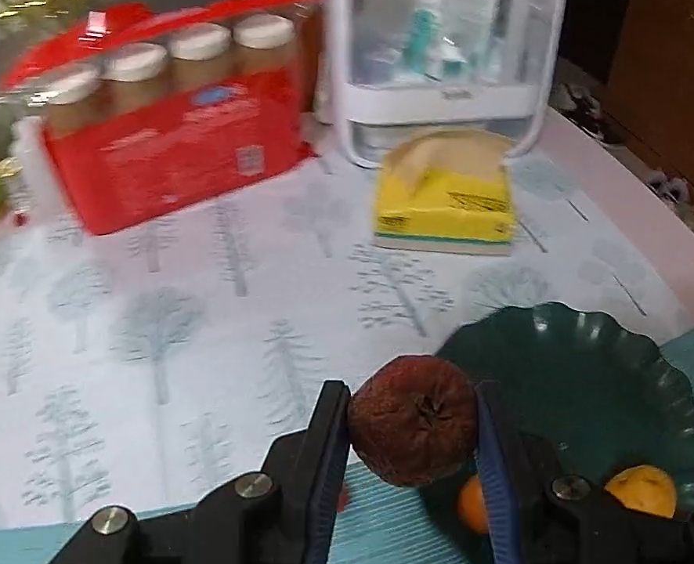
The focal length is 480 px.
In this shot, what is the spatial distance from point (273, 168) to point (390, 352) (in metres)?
0.273

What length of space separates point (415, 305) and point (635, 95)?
1.949 m

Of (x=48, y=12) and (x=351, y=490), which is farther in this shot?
(x=48, y=12)

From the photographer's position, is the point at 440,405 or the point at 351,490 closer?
the point at 440,405

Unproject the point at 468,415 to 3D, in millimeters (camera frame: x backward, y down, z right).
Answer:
(-102, 30, 27)

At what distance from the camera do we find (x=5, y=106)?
45.0 centimetres

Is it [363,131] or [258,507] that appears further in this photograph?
[363,131]

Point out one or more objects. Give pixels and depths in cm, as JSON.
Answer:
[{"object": "wrinkled brown fruit", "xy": [413, 430], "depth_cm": 9.9}]

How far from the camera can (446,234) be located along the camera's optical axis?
1.455ft

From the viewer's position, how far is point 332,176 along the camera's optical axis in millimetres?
552

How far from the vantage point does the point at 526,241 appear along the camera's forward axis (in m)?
0.469

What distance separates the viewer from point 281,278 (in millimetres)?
447

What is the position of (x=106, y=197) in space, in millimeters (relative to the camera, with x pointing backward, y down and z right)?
(-461, -87, -257)

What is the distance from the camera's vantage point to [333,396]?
11.0 centimetres

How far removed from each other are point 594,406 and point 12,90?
0.580 metres

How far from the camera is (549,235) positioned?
1.555 feet

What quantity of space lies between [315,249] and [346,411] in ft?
1.218

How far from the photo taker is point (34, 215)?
21.10 inches
